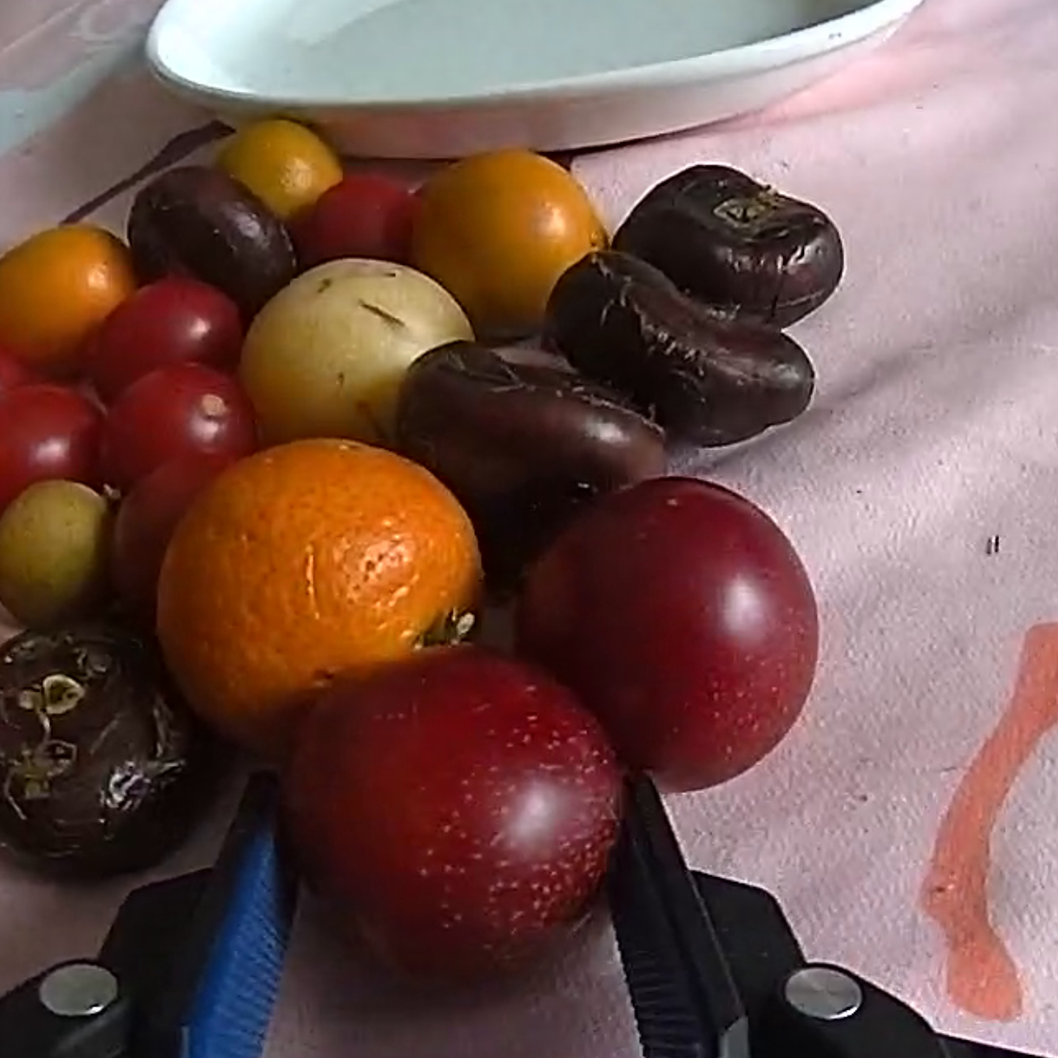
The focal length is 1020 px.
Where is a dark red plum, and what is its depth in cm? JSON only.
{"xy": [455, 806], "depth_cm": 10.1}
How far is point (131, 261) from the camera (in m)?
0.22
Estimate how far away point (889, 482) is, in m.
0.16
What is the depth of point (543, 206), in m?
0.19
